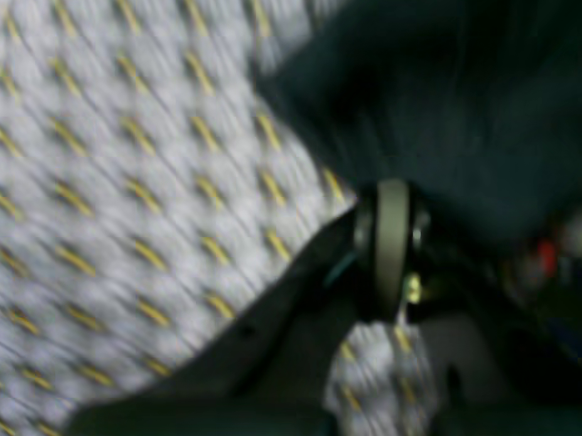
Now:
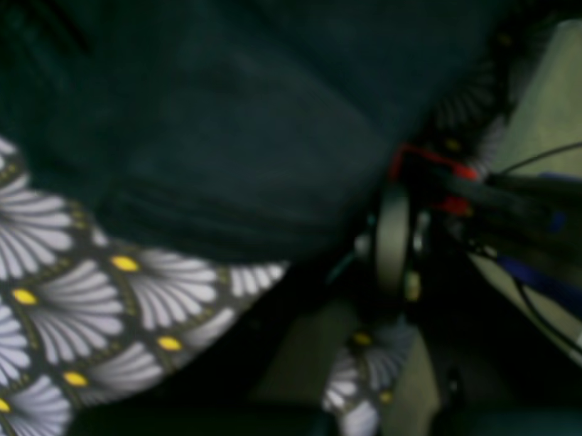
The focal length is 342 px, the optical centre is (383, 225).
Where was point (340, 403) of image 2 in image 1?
hidden
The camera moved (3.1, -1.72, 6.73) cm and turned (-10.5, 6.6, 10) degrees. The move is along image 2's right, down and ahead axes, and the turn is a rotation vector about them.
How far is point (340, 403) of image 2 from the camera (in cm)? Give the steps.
Same point in image 1: hidden, so can't triangulate
Estimated depth ≈ 11.5 cm
